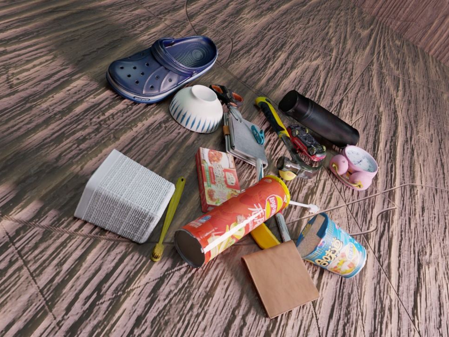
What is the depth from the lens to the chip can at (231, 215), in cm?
73.3
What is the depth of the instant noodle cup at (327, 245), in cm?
81.4
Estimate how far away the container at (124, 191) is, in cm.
65.7
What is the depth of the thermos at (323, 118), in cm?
111.9
